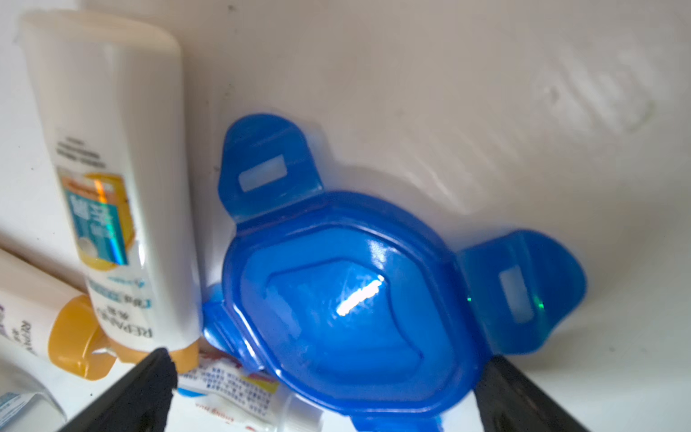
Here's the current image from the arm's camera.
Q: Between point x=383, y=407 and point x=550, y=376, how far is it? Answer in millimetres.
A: roughly 52 millimeters
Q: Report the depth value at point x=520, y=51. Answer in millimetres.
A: Approximately 63 millimeters.
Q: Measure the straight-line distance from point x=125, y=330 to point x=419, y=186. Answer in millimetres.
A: Just about 109 millimeters.
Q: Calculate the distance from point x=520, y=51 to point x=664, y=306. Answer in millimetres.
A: It comes to 70 millimeters.
